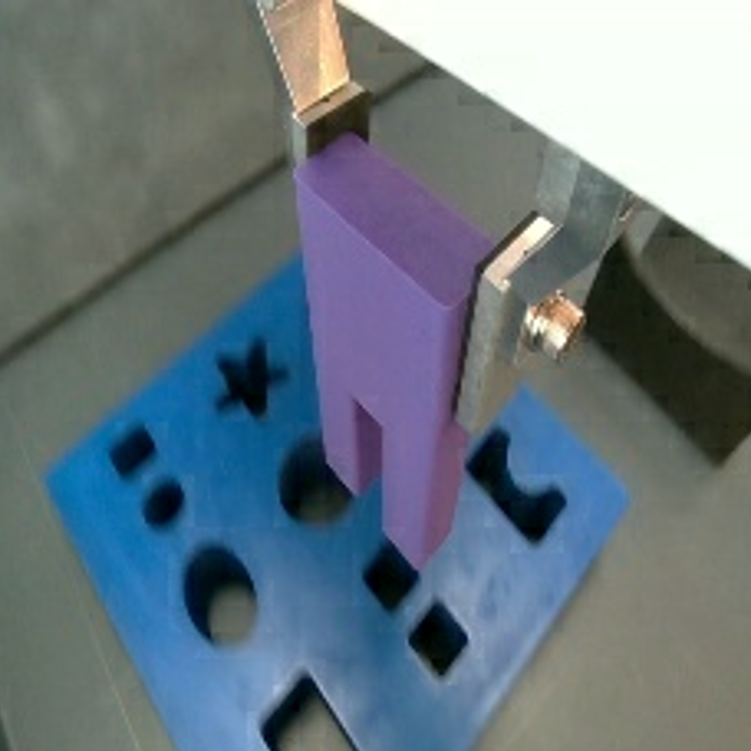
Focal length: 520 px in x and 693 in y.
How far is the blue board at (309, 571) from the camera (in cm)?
25.7
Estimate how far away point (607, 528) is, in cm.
26.8
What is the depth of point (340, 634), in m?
0.246
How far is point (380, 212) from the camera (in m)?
0.128
